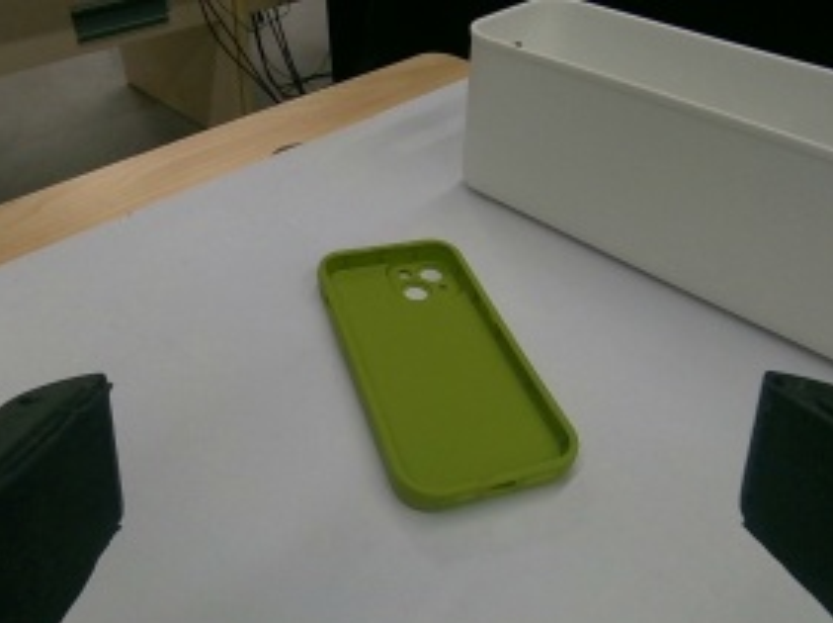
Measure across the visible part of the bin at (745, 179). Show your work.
Physical span ≈ 13.2 cm
Edges: (699, 294), (764, 53)
Span in the image = √((764 − 699)² + (294 − 53)²) = 250 px
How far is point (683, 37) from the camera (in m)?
0.353
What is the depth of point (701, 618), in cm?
21.4
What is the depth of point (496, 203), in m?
0.398
